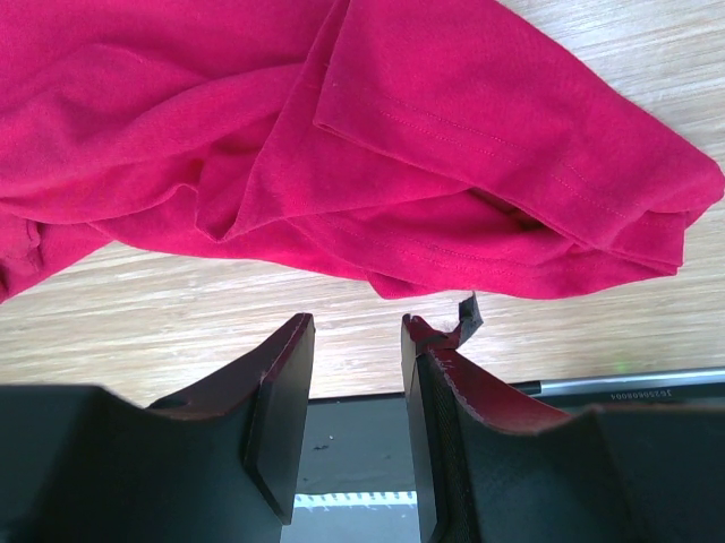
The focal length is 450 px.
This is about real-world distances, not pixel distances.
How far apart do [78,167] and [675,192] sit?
0.252 m

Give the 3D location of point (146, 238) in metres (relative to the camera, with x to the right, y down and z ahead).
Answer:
(-0.113, -0.017, 0.230)

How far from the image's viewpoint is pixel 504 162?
0.610ft

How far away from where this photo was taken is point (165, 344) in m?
0.304

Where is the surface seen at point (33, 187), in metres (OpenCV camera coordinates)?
(-0.152, -0.038, 0.201)

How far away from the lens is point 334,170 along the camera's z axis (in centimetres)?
18.1

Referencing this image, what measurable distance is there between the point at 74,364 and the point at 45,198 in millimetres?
166

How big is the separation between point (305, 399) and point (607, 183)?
0.146m

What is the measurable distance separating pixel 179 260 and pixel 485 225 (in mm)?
176

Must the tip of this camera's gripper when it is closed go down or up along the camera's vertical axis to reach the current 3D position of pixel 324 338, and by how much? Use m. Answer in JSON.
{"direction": "down", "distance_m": 0.025}

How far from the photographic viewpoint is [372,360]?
0.950 feet

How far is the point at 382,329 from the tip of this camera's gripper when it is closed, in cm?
12.7

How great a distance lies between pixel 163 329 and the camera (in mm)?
296

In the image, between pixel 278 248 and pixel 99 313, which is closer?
pixel 278 248

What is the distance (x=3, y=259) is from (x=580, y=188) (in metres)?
0.304

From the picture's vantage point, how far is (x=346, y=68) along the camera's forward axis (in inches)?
6.45

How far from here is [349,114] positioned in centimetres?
16.7

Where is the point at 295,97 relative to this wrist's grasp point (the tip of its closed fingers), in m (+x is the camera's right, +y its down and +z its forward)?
(-0.023, -0.082, 0.014)

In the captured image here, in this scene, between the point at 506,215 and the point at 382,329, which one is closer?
the point at 506,215

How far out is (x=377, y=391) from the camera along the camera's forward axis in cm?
30.6

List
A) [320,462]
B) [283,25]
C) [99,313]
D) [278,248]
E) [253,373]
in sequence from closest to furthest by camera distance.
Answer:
[253,373], [283,25], [278,248], [99,313], [320,462]

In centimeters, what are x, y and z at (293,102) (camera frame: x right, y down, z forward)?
(-2.6, -6.3, 16.4)

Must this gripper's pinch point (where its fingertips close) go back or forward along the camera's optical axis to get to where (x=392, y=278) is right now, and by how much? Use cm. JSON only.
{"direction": "forward", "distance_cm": 6.4}

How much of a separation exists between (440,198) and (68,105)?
0.166m

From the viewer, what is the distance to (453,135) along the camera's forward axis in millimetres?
183

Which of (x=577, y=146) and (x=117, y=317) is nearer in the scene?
(x=577, y=146)

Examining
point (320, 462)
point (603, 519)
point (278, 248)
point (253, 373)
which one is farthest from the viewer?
point (320, 462)
